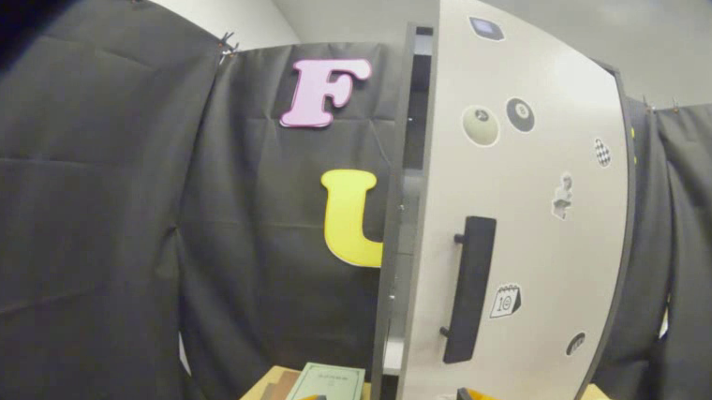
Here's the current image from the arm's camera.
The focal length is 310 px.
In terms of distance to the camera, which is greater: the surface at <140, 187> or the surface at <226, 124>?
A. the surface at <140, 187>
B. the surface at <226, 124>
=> B
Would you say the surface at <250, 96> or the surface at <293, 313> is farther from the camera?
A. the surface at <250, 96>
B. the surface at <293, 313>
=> A
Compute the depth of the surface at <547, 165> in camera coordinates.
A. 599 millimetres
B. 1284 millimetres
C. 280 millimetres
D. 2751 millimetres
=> C
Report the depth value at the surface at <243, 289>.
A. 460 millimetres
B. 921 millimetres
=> B
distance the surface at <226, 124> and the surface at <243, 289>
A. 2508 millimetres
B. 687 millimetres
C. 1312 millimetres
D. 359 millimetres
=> B
